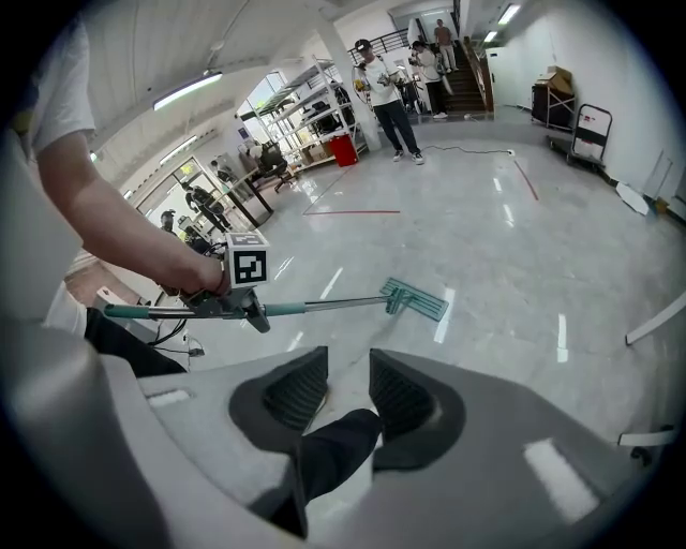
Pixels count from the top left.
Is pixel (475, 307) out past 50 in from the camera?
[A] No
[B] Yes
A
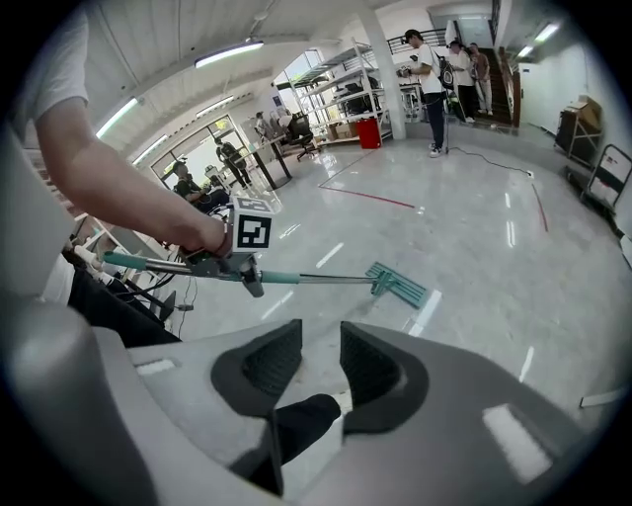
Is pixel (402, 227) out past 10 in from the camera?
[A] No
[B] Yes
B
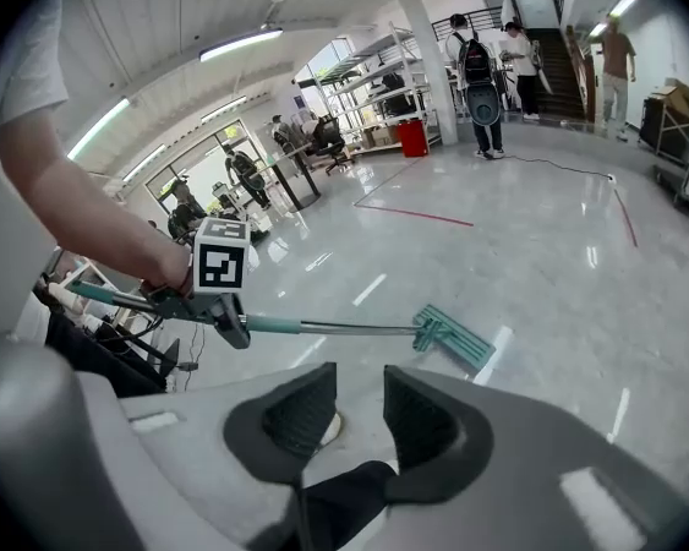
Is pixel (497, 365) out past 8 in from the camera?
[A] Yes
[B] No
A
